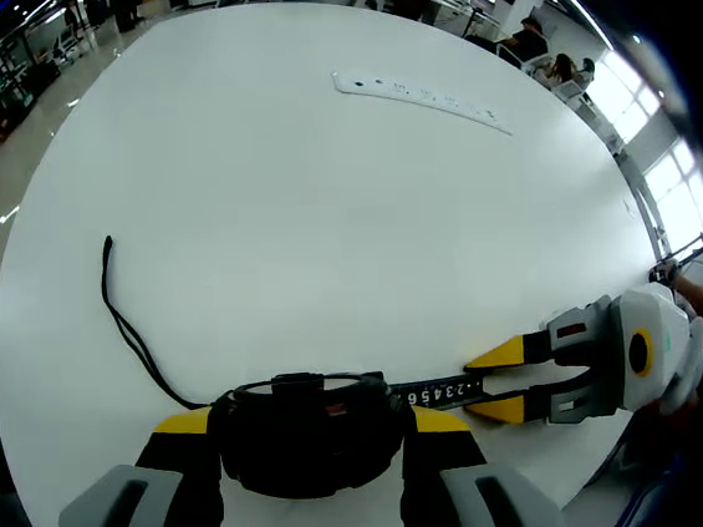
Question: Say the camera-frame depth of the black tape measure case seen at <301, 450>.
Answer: The depth is 7.3 cm.

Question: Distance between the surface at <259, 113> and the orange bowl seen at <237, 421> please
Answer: The camera can't see the orange bowl from here.

